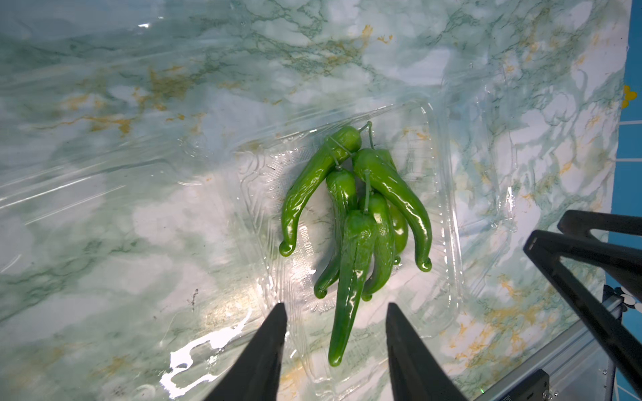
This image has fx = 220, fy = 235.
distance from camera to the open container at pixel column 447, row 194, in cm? Roughly 22.8 centimetres from the viewpoint.
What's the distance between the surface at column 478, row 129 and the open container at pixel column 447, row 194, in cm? I'd say 6.9 centimetres.
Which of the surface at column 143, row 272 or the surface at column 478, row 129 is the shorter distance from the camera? The surface at column 143, row 272, it seems.
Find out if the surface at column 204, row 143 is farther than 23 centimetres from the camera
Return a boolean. false
